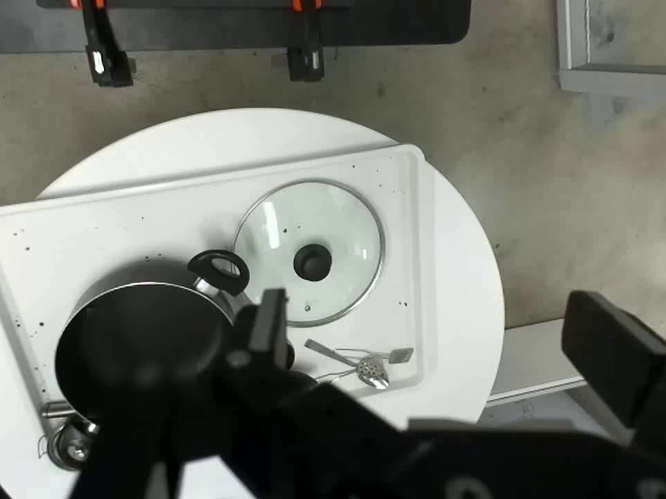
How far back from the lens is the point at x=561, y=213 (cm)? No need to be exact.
Looking through the camera, the point at x=561, y=213 is about 179 centimeters away.
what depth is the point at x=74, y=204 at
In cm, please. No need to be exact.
The range from the camera to the point at x=74, y=204 is 69 centimeters.
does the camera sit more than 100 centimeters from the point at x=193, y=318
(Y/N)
N.
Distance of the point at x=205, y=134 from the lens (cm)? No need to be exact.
The distance from the camera to the point at x=205, y=134 is 72 centimeters.
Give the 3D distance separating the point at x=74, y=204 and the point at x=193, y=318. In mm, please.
From the point at x=74, y=204 to the point at x=193, y=318 it is 247 millimeters.
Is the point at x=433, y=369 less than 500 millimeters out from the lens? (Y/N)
N.
